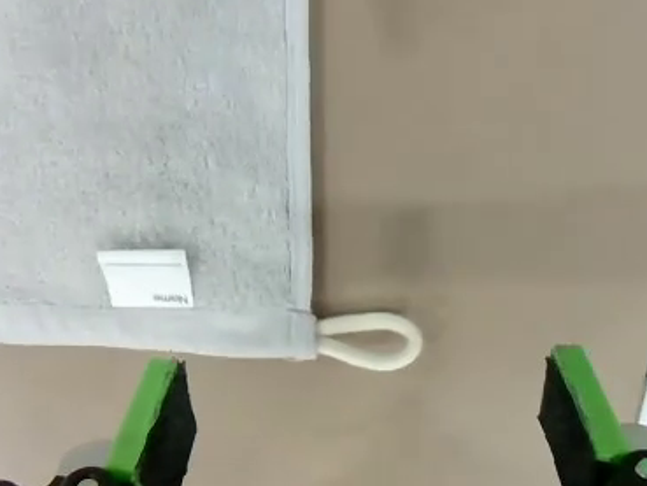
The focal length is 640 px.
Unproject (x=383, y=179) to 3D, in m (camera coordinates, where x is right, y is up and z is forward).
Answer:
(0.019, 0.020, 0.205)

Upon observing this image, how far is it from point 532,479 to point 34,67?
253mm

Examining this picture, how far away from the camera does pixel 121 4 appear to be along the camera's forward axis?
0.607 feet

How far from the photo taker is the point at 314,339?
0.742 feet

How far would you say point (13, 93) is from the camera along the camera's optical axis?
0.196 metres

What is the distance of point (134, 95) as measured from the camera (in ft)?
0.643

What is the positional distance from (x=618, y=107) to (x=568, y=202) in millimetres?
37

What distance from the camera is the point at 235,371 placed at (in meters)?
0.233

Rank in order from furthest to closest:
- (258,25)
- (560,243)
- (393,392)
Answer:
(393,392), (560,243), (258,25)

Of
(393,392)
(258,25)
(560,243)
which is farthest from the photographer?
(393,392)

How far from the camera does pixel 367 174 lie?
20.4 cm

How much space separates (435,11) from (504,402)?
0.487ft

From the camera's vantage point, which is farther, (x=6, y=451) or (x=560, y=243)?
(x=6, y=451)

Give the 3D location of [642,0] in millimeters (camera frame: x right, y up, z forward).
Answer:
(105, 79, 180)

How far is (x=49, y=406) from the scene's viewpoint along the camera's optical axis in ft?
0.794

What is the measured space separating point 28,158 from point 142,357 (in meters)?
0.084

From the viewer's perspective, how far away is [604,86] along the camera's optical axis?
19.1 centimetres

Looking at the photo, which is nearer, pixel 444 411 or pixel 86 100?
pixel 86 100

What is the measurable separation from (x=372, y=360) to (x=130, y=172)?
0.107 m

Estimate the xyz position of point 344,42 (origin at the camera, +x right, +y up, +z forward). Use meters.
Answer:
(0.006, 0.061, 0.189)

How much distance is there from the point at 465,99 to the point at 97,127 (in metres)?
0.121

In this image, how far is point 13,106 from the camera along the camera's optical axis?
19.7 cm
